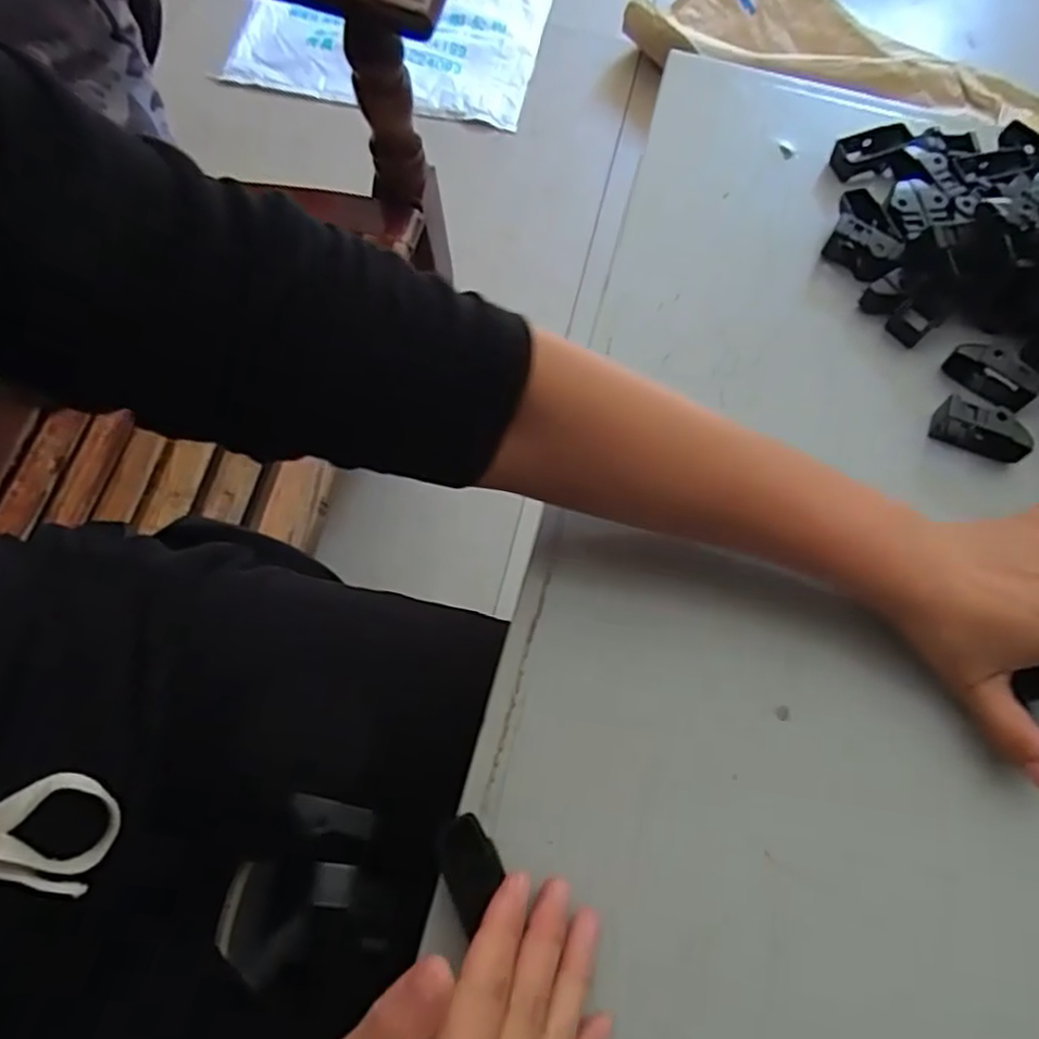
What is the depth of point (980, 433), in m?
0.383
